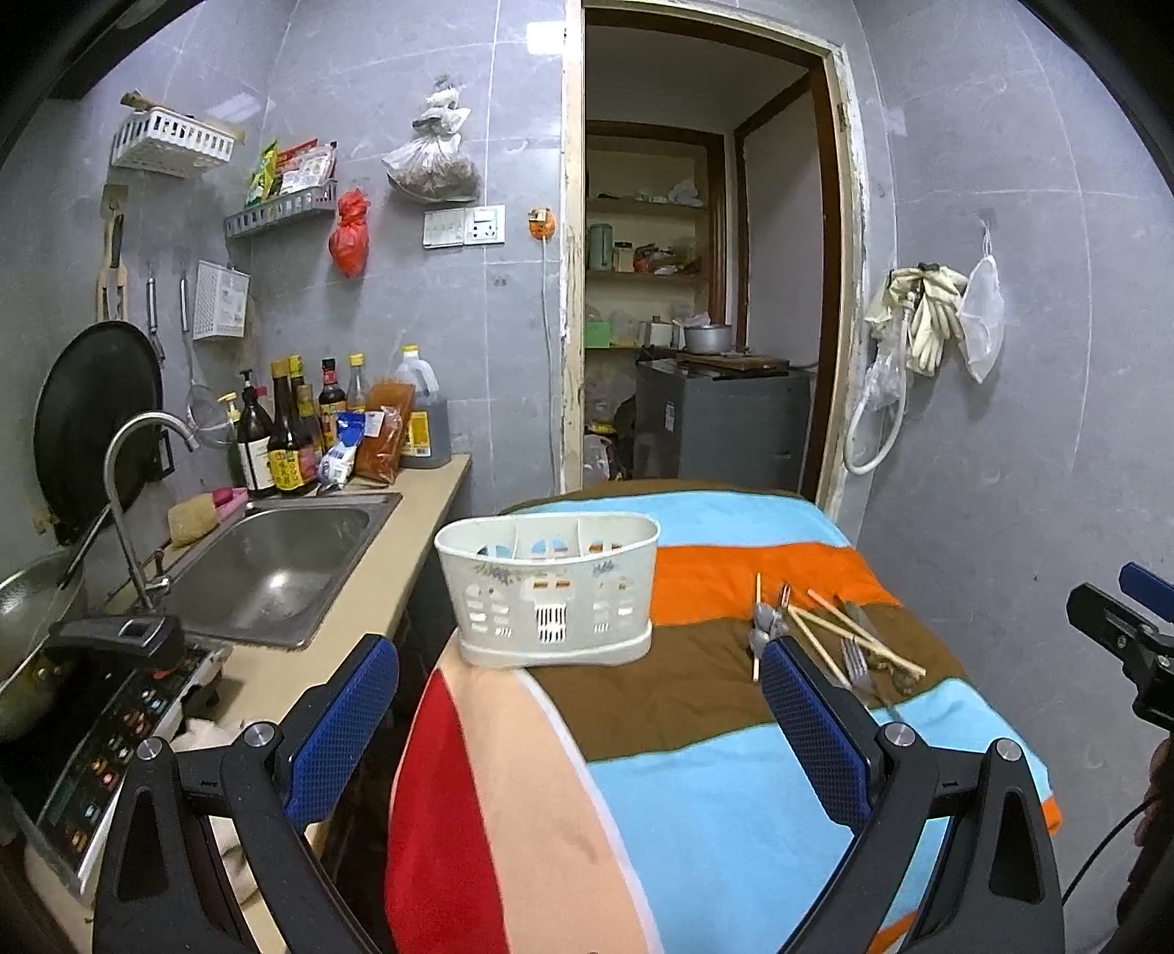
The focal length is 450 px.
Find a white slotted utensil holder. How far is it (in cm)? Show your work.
Position in the image: (546, 587)
Endpoints: (449, 592), (653, 587)
Apparent span = √((653 − 449)² + (592 − 587)²) = 204 px
Real span ≈ 17.5 cm
Depth = focal length × real span ÷ apparent span = 450 × 17.5 ÷ 204 = 38.6 cm
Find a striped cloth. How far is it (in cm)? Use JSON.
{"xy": [705, 792], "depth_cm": 26.6}
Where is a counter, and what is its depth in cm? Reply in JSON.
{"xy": [328, 627], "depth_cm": 42.8}
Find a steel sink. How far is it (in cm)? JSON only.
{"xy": [271, 564], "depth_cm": 71.9}
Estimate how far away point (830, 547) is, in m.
0.599
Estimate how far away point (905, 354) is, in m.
0.776
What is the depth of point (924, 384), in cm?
81.0
